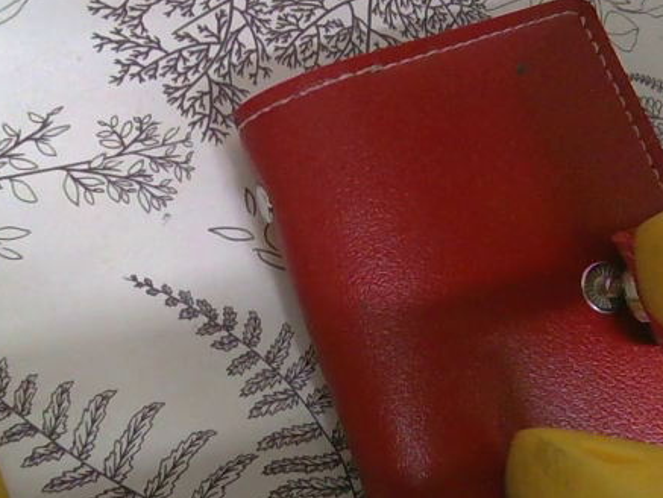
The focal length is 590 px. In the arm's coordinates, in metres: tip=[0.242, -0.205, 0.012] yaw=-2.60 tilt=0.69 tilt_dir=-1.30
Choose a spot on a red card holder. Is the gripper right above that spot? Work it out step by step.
Red card holder: pixel (451, 173)
Spot straight below the gripper: (258, 447)
Gap right in the image ≈ 0.029 m
Gap up in the image ≈ 0.044 m
Image right, in the arm's axes = (cos(yaw), sin(yaw)) = (cos(-2.60), sin(-2.60)) = (-0.857, -0.516)
Image up, in the arm's axes = (-sin(yaw), cos(yaw)) = (0.516, -0.857)
Move = gap right × image right + gap up × image up = 0.029 × (-0.857, -0.516) + 0.044 × (0.516, -0.857) = (-0.002, -0.053) m
Target = tip + move = (0.242, -0.205) + (-0.002, -0.053) = (0.240, -0.258) m
Length of the move = √((-0.002)² + (-0.053)²) = 0.053 m
Lined up (within 0.02 m)? 0.053 ≥ 0.02, so no
